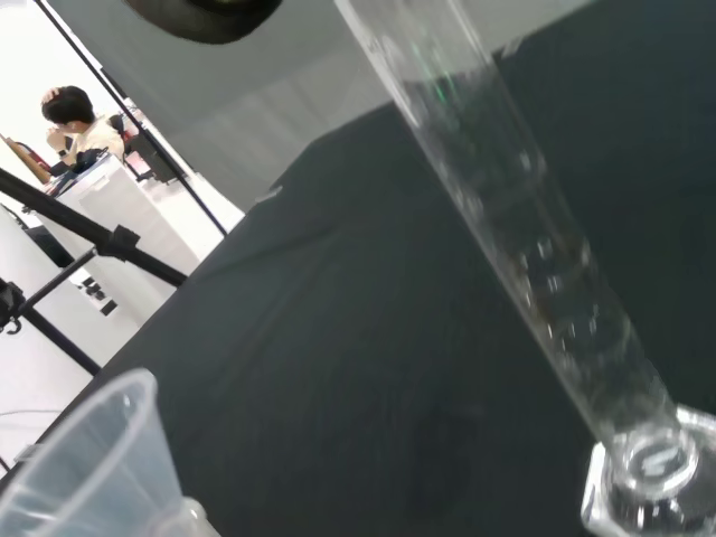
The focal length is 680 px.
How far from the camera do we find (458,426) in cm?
32.2

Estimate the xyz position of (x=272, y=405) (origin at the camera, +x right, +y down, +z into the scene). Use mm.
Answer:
(-57, 88, 441)

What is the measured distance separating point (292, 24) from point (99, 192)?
137.0 centimetres

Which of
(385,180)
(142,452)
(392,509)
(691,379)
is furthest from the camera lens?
(385,180)

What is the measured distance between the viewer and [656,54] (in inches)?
21.11

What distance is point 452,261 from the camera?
0.456 m

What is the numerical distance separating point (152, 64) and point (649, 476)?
8.053ft

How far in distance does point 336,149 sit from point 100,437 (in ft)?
2.331

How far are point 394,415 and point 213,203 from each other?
3895 millimetres

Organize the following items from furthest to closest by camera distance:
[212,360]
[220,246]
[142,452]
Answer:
1. [220,246]
2. [212,360]
3. [142,452]

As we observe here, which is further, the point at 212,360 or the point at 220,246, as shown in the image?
the point at 220,246

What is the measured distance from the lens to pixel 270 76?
6.683 feet

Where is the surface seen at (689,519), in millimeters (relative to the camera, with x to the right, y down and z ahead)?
(104, 80, 219)

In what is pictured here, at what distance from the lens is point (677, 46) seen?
20.67 inches

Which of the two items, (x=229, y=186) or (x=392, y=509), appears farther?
(x=229, y=186)

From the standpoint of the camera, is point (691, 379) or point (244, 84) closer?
point (691, 379)

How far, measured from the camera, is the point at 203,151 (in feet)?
8.443

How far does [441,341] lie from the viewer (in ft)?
1.267

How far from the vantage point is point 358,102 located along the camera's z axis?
6.069ft

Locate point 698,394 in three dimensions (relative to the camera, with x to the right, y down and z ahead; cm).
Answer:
(12.7, 4.7, 26.0)

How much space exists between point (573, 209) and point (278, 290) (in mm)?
277

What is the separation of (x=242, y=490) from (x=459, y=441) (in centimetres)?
13.9

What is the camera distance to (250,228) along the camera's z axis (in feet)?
2.706
